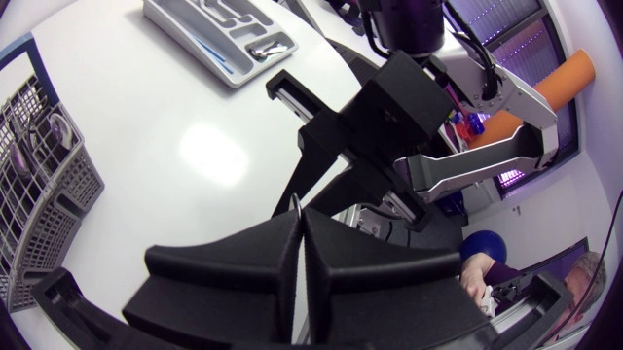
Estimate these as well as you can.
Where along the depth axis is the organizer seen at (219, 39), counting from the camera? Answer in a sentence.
In this image, the depth of the organizer seen at (219, 39) is roughly 397 mm.
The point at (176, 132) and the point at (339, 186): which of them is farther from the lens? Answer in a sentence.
Of the point at (176, 132) and the point at (339, 186), the one farther from the camera is the point at (176, 132).
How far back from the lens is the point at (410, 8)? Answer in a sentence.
The camera sees the point at (410, 8) at a depth of 105 mm.
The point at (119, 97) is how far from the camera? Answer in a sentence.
The depth of the point at (119, 97) is 253 mm.
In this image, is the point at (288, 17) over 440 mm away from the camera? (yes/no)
Yes.
